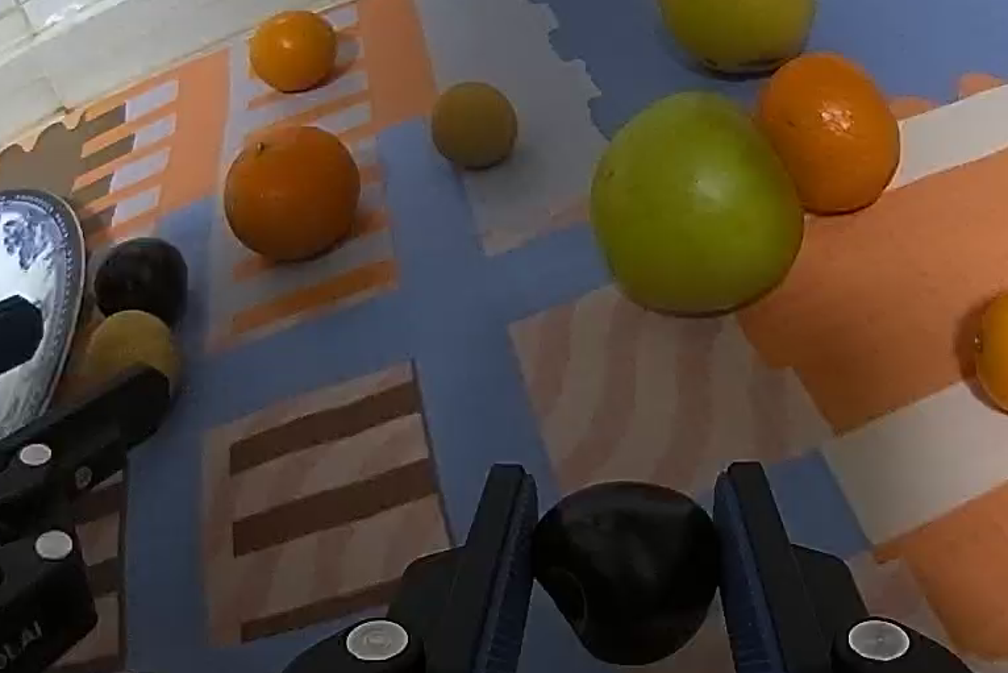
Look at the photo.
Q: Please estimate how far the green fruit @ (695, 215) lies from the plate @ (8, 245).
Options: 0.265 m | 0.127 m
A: 0.265 m
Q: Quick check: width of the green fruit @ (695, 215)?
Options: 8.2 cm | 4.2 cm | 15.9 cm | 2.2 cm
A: 4.2 cm
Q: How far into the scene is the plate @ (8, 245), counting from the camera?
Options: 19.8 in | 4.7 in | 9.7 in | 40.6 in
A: 9.7 in
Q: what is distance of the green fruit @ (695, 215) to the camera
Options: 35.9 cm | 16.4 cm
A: 16.4 cm
